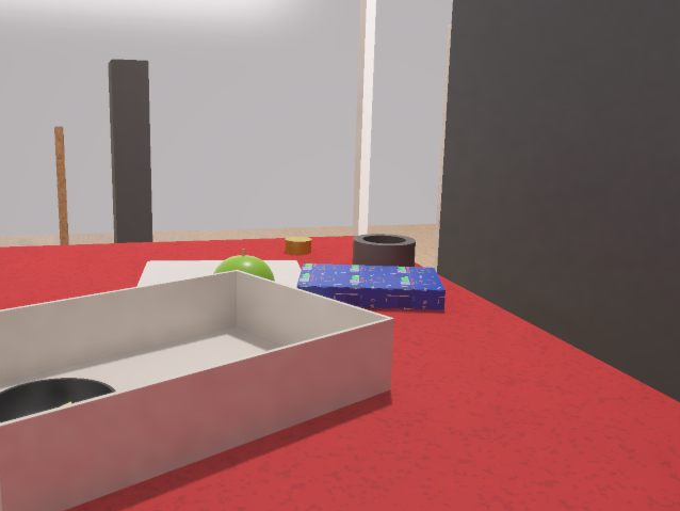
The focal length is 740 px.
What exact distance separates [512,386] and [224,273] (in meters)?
0.36

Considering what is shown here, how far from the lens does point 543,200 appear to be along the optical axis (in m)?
1.26

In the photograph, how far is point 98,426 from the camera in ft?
1.72

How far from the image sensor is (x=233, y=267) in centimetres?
94.5

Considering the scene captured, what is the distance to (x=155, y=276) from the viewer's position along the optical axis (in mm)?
1165

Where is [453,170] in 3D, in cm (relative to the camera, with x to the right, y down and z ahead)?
(24.1, -18.1, 157.4)

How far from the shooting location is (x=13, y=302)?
1.01 meters

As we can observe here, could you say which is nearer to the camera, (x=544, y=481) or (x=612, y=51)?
(x=544, y=481)

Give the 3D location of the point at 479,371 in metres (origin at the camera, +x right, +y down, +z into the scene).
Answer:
(0.151, 0.126, 0.805)

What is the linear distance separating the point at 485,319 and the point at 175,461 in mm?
538

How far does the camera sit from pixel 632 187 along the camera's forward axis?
1.05 metres

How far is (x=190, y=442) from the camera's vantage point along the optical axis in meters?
0.58

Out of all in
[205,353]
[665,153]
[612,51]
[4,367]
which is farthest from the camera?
[612,51]

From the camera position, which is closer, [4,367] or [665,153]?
[4,367]

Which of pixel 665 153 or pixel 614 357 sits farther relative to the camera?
pixel 614 357

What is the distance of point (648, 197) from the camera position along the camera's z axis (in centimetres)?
102.5

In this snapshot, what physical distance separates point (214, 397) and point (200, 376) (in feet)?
0.08

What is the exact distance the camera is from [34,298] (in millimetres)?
1035

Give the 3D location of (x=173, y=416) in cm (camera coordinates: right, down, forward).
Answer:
(-12.8, 12.3, 56.7)

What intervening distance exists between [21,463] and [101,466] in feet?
0.20

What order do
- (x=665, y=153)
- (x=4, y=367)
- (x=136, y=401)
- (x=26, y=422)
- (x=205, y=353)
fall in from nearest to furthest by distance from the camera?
(x=26, y=422) → (x=136, y=401) → (x=4, y=367) → (x=205, y=353) → (x=665, y=153)

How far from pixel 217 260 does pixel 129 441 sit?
75.9cm

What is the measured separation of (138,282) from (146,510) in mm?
658
